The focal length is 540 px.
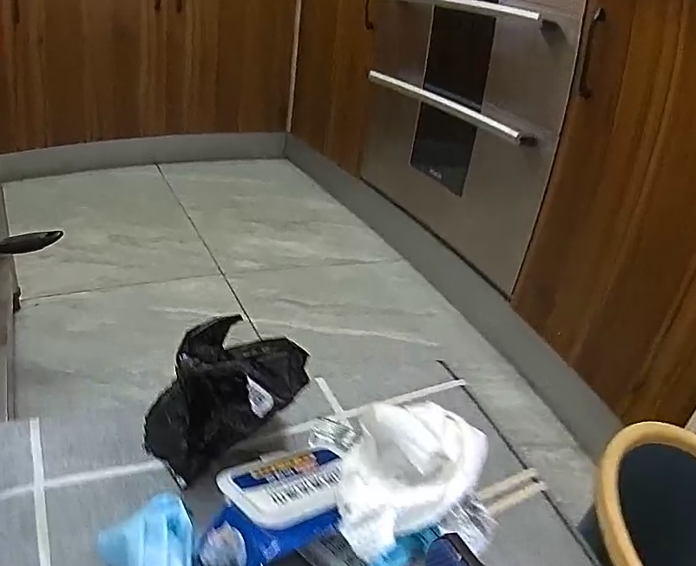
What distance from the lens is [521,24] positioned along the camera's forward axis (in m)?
0.835

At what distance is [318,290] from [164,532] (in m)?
0.833

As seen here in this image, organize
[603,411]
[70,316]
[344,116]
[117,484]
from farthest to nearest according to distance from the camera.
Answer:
[344,116] → [70,316] → [603,411] → [117,484]

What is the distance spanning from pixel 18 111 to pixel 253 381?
1.423m

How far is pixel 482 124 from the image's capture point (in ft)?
3.001

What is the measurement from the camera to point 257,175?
1.609m

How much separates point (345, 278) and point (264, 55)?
0.874m

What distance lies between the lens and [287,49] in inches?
63.21

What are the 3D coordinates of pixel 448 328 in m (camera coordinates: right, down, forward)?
(0.199, 0.083, 1.043)

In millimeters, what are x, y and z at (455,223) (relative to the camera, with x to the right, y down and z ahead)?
(223, -126, 1088)

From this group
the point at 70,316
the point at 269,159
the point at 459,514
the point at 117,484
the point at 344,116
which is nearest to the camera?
the point at 459,514

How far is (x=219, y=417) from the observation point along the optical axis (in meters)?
0.333

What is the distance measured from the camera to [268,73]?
1622 mm

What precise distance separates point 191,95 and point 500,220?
103.7 cm

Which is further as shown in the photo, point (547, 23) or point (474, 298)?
point (474, 298)

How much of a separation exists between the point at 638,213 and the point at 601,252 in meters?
0.094

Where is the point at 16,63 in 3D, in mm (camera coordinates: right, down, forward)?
(-866, -681, 1219)

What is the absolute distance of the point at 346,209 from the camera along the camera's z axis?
4.880 ft

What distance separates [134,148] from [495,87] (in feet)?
3.602

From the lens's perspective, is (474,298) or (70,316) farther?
(474,298)

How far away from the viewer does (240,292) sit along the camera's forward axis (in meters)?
1.009

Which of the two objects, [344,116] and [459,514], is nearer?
[459,514]

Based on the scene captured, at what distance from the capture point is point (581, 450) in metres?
0.815
